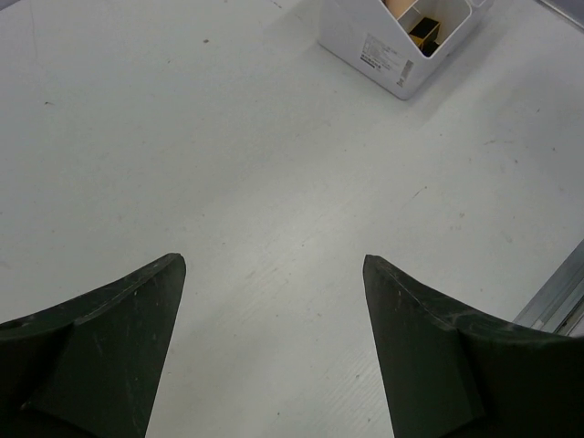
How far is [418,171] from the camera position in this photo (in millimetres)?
406

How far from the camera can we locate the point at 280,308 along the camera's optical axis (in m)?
0.353

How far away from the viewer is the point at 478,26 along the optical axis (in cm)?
47.7

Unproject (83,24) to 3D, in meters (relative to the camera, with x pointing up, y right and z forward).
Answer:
(0.259, -0.264, 0.463)

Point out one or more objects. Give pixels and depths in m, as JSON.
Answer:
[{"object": "bare white table", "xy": [229, 137], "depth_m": 0.414}]

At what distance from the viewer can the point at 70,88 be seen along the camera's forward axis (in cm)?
43.1

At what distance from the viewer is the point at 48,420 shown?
0.071m

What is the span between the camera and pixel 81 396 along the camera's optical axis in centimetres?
7.8

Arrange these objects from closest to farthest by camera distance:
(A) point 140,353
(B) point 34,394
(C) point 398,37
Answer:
(B) point 34,394 < (A) point 140,353 < (C) point 398,37

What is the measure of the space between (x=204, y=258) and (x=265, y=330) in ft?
0.313

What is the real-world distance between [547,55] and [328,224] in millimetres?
379

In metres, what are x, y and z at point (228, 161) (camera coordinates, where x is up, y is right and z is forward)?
(0.068, -0.064, 0.404)

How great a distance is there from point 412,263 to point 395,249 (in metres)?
0.022

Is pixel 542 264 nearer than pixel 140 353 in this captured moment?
No

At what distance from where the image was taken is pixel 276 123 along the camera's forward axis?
1.384 feet

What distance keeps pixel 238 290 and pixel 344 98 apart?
26.1 cm

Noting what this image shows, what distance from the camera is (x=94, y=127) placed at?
41.4 centimetres

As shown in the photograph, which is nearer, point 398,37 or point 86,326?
point 86,326
